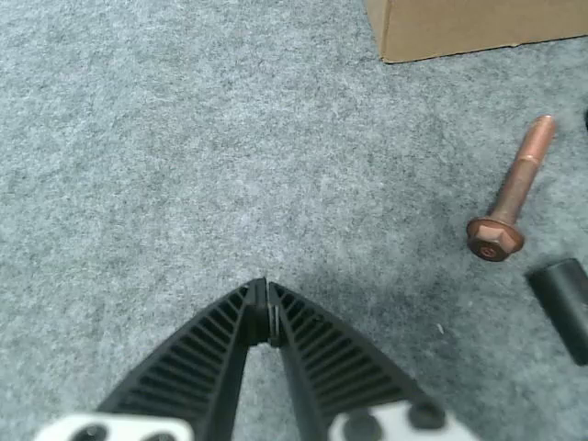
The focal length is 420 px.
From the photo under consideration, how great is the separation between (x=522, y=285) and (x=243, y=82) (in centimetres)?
14.1

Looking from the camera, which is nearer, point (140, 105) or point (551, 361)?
point (551, 361)

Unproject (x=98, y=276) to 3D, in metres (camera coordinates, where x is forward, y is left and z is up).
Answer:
(0.170, 0.076, -0.024)

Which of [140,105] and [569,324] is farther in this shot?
[140,105]

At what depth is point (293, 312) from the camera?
116 millimetres

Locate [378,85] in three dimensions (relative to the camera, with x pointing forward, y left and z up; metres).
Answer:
(0.185, -0.041, 0.057)

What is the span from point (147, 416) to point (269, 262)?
0.295ft

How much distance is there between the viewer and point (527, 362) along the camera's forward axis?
0.144 m

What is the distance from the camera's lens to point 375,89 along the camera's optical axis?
0.603ft

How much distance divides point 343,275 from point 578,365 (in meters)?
0.083

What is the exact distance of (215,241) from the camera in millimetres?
170

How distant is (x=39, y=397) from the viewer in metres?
0.158

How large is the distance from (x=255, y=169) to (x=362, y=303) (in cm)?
7.0

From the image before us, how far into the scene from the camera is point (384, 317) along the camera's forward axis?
153 millimetres

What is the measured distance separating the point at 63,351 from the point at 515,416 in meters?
0.165

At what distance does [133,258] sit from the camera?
172 mm

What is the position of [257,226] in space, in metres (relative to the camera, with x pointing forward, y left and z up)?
(0.170, 0.011, -0.004)

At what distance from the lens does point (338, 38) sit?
0.195 metres

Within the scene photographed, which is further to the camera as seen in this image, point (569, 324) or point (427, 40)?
point (427, 40)

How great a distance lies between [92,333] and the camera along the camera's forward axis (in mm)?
164

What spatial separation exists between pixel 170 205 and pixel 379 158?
0.090m
